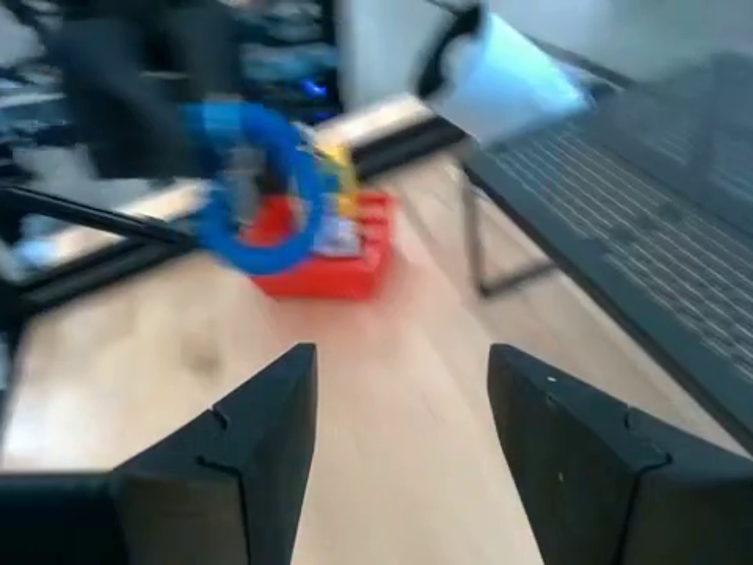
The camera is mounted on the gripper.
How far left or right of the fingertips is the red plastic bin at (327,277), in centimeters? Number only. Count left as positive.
+4.5
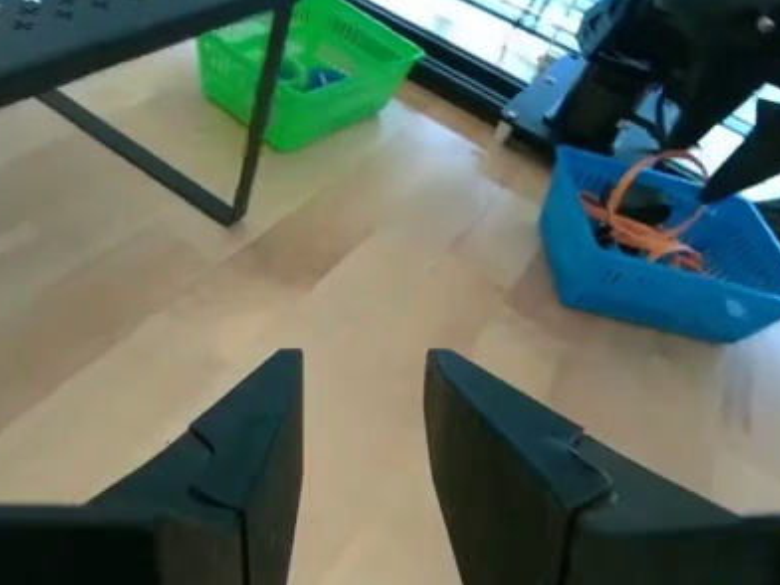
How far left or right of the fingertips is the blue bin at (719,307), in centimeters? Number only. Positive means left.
-24.7
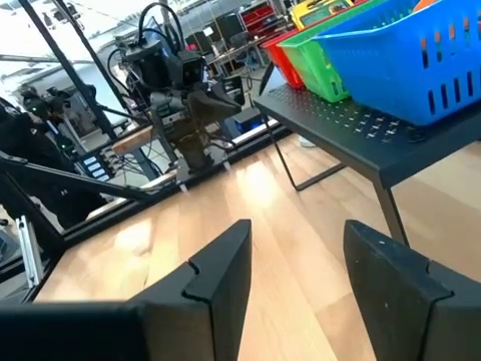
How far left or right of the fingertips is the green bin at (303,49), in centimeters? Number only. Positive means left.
-1.4
